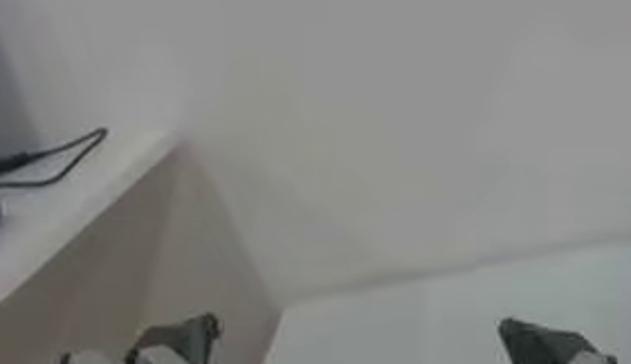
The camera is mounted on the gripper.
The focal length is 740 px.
Find the real distance, not the image one, between pixel (627, 340) and pixel (602, 3). -> 11.4 inches
Which is further into the scene, pixel (627, 340) or pixel (61, 19)? -> pixel (61, 19)
Tell me if pixel (70, 349) is nearer to the camera than 10 inches. -> no
does pixel (602, 3) exceed 10 inches in distance from the camera -> yes
Give me the range from the camera to pixel (391, 234). -> 29.3 inches
what is distance of pixel (344, 50) to the camera -> 27.3 inches
